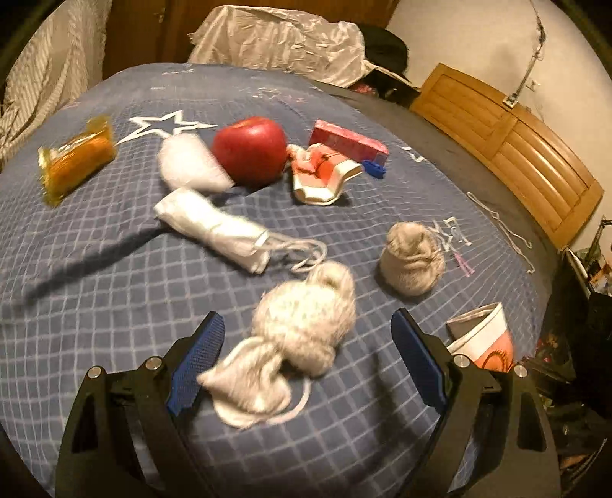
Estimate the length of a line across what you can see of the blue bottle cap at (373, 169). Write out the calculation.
True span ≈ 3.9 cm
Edge pixels: (361, 164), (385, 174)
Apparent span = √((385 − 361)² + (174 − 164)²) = 26 px
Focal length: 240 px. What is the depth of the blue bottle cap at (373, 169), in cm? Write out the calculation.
Distance from the camera = focal length × true span ÷ apparent span = 240 × 3.9 ÷ 26 = 36.0 cm
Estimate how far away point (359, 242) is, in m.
0.20
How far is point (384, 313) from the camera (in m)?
0.15
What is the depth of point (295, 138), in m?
0.34
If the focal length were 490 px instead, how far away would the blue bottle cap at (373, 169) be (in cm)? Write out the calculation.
Distance from the camera = focal length × true span ÷ apparent span = 490 × 3.9 ÷ 26 = 73.5 cm
